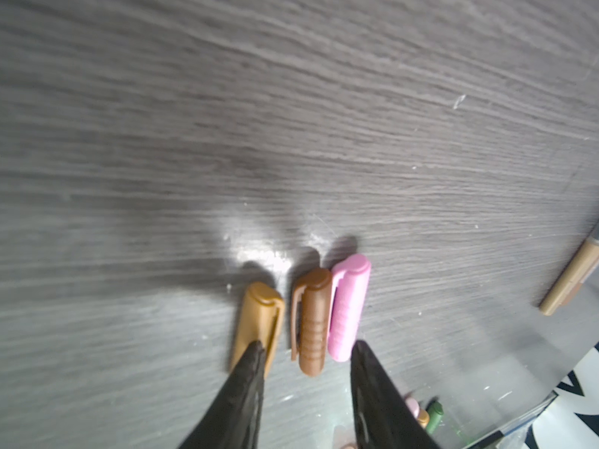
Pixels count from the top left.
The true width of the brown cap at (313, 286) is 17 mm.
